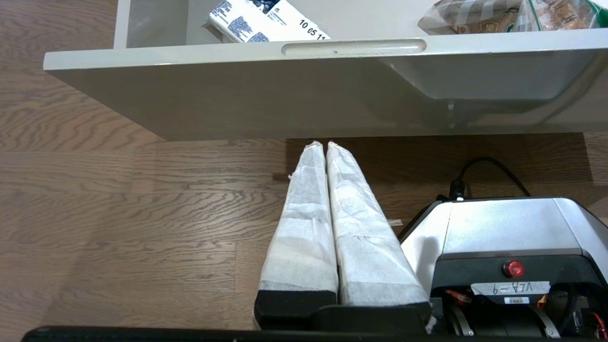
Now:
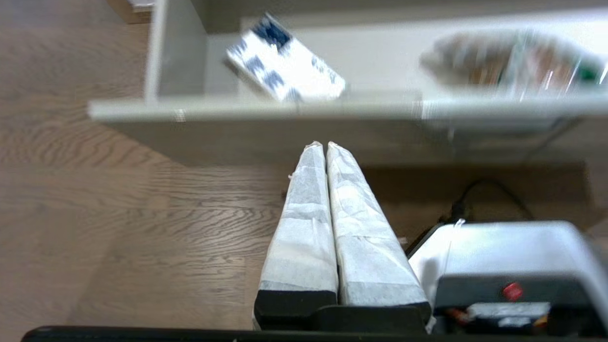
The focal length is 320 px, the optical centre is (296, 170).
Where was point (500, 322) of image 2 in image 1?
[500, 302]
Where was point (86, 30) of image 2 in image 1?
[62, 4]
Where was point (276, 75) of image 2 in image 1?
[263, 38]
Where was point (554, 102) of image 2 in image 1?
[577, 47]
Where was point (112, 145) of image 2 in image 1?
[92, 127]
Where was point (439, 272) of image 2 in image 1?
[437, 251]
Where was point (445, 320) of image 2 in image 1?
[443, 301]
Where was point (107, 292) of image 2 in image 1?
[90, 280]
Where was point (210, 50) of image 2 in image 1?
[191, 13]
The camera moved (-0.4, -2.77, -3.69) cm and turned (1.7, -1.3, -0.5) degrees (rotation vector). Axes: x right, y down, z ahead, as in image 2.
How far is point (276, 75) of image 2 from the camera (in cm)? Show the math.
In image 1: (263, 38)
Lens distortion: small
Corrected for the turn = (263, 38) rotated by (-1.7, 1.3, 0.5) degrees = (272, 49)
Shift in y = 49 - 75 = -26 px
Pixels from centre = 49 - 170 = -121 px
Depth = (focal length · move down - pixels from centre · move ahead) / shift = (320 · (-2.77) - (-121) · (-3.69)) / (-26) = (-886.4 - 446.49) / (-26) = -1332.89 / (-26) = 51.3 cm
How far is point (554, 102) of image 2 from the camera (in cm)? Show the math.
In image 1: (577, 47)
Lens distortion: small
Corrected for the turn = (577, 47) rotated by (-1.7, 1.3, 0.5) degrees = (588, 58)
Shift in y = 58 - 102 = -44 px
Pixels from centre = 58 - 170 = -112 px
Depth = (focal length · move down - pixels from centre · move ahead) / shift = (320 · (-2.77) - (-112) · (-3.69)) / (-44) = (-886.4 - 413.28) / (-44) = -1299.68 / (-44) = 29.5 cm
